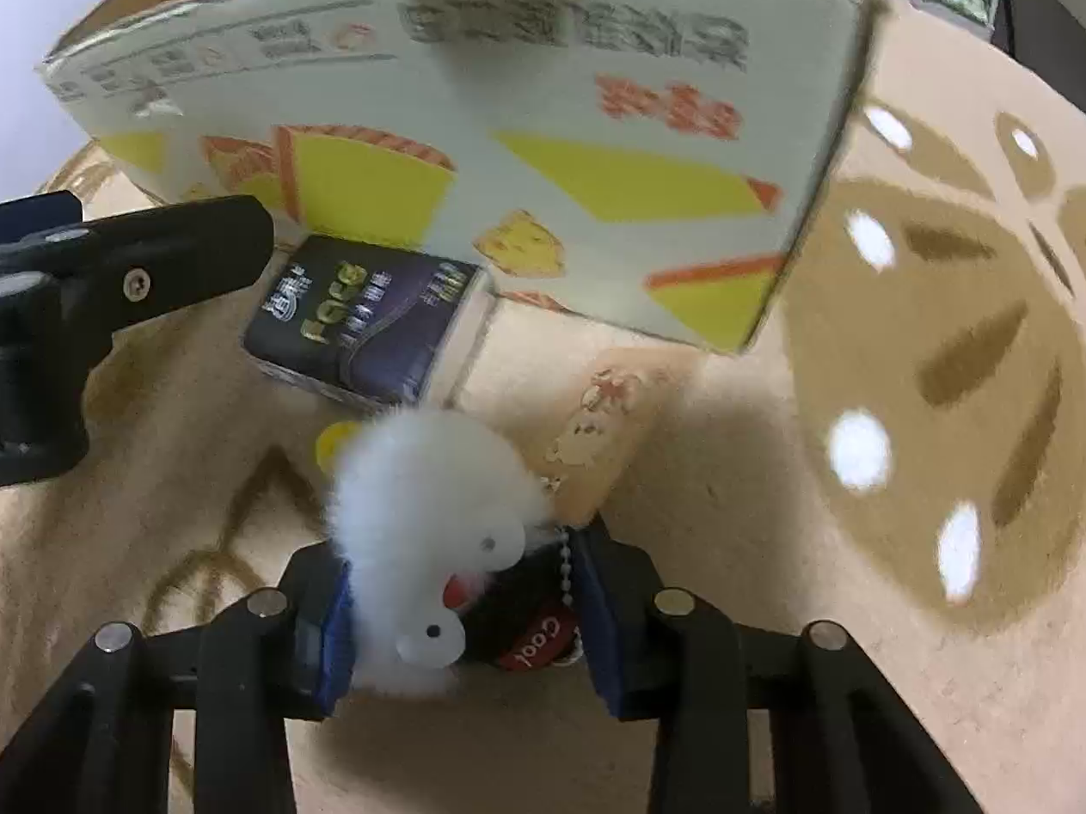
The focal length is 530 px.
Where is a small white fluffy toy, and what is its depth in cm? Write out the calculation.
Location: (436, 500)
Edges: (350, 562), (541, 532)
Apparent size = √((541 - 350)² + (562 - 532)²) = 193 px
Physical size ≈ 3.6 cm
Depth = focal length × physical size / apparent size = 530 × 3.6 / 193 = 9.9 cm
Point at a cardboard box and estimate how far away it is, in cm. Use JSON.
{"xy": [603, 119], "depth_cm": 8.5}
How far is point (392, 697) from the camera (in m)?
0.114
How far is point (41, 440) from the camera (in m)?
0.042
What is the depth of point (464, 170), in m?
0.114
